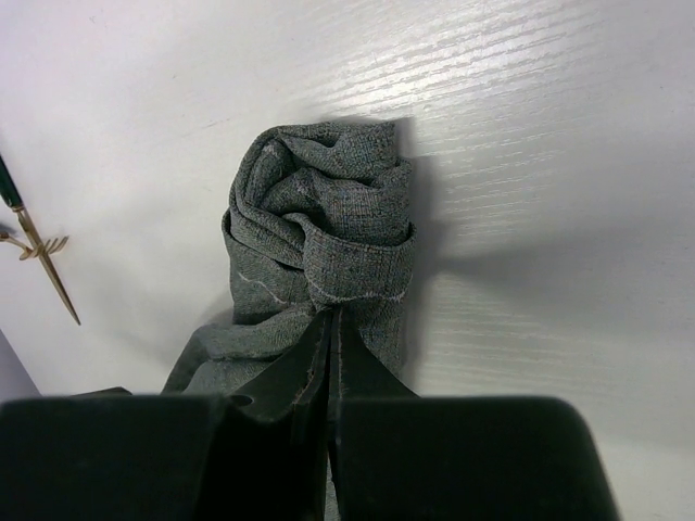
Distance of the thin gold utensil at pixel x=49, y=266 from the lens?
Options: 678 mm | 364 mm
364 mm
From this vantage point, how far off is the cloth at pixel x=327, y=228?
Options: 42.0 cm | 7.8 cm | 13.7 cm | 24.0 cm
13.7 cm
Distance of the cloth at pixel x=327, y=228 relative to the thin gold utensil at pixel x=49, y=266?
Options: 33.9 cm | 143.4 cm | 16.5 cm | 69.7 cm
33.9 cm
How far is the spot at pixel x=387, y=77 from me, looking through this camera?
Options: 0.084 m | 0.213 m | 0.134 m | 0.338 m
0.134 m
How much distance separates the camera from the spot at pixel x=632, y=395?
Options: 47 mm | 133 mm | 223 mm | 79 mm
133 mm
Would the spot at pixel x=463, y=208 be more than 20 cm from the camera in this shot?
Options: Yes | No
No
